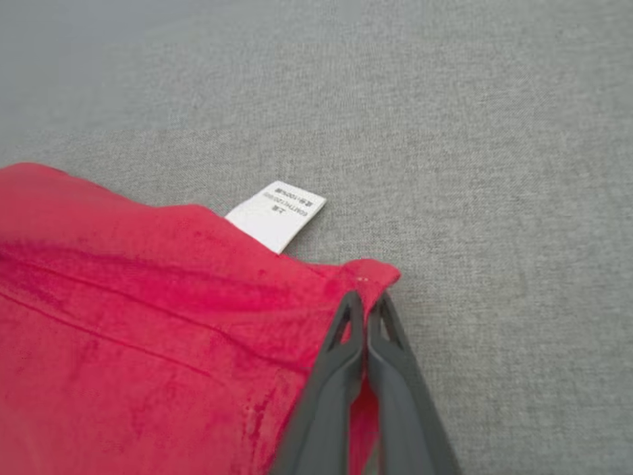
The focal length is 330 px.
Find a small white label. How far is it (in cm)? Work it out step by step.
Pixel: (277, 212)
Endpoints: (251, 236), (295, 187)
Size in pixels = √((295 − 251)² + (236 − 187)²) = 66 px
Actual size ≈ 2.6 cm
Depth = focal length × actual size / size in pixels = 330 × 2.6 / 66 = 13.0 cm
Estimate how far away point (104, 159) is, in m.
0.182
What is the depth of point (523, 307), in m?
0.106
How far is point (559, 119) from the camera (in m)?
0.127
